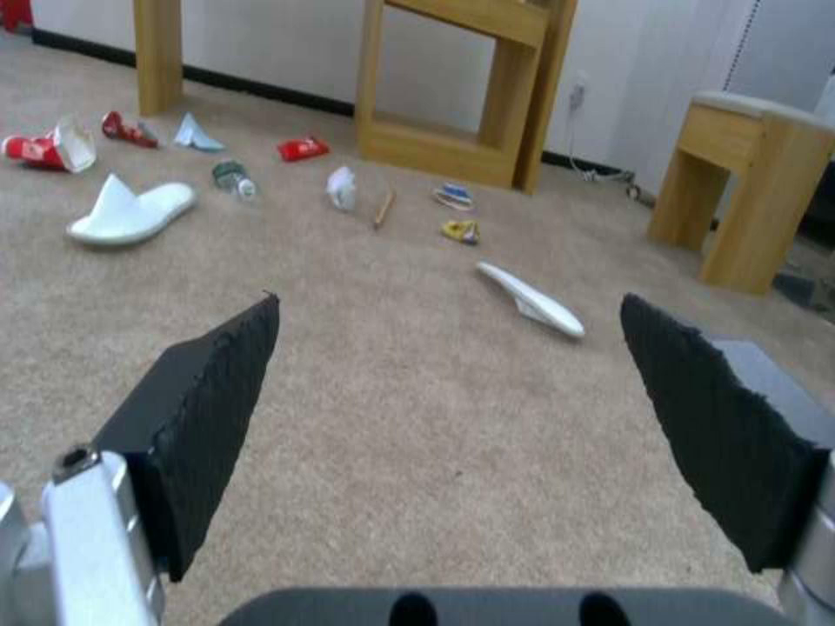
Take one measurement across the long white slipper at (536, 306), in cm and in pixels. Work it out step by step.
Actual size ~ 25.8 cm
Opposite edges: (478, 272), (584, 334)
Size in the image = sqrt((584 - 478)**2 + (334 - 272)**2) = 123 px
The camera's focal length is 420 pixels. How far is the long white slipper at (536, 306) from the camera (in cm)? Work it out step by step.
Distance = focal length * actual size / size in the image = 420 * 25.8 / 123 = 88.1 cm
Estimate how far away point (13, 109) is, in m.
1.048
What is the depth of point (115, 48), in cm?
170.2
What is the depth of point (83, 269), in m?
0.625
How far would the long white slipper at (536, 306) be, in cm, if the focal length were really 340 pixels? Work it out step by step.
Distance = focal length * actual size / size in the image = 340 * 25.8 / 123 = 71.3 cm
